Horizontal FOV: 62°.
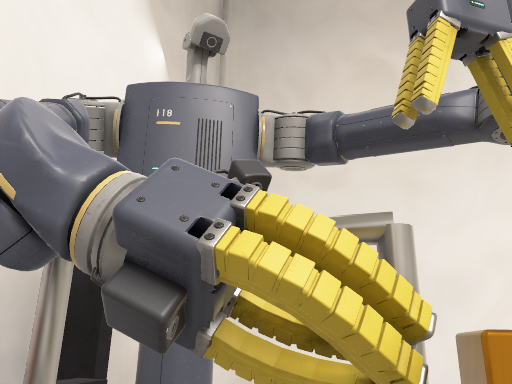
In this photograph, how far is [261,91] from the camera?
2724 millimetres

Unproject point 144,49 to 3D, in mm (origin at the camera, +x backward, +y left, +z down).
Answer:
(-2024, 527, -674)

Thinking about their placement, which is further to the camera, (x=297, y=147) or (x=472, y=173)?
(x=472, y=173)

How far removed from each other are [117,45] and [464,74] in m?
1.79

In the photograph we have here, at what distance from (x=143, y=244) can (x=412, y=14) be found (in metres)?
0.40

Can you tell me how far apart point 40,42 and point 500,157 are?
2.08 metres

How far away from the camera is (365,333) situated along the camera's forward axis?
174mm

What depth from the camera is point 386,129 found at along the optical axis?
0.81 m

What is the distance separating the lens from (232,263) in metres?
0.18

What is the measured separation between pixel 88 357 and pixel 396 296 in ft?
4.31

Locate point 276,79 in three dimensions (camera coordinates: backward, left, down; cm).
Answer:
(-271.3, -13.0, -71.3)

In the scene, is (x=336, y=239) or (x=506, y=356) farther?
(x=336, y=239)

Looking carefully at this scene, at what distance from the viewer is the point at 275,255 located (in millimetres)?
182

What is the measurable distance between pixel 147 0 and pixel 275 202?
7.128ft

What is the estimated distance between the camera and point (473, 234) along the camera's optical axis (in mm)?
2057

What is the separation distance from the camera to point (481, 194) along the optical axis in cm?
209.9

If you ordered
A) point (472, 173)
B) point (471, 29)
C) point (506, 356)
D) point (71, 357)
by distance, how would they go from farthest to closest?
1. point (472, 173)
2. point (71, 357)
3. point (471, 29)
4. point (506, 356)

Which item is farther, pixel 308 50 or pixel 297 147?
pixel 308 50

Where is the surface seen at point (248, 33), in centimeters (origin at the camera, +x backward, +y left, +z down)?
(-290.5, 5.1, -107.6)

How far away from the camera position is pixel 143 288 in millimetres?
199

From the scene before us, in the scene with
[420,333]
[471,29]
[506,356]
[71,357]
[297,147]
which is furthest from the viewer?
[71,357]

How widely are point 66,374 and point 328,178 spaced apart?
159.7cm

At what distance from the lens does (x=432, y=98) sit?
0.38 metres
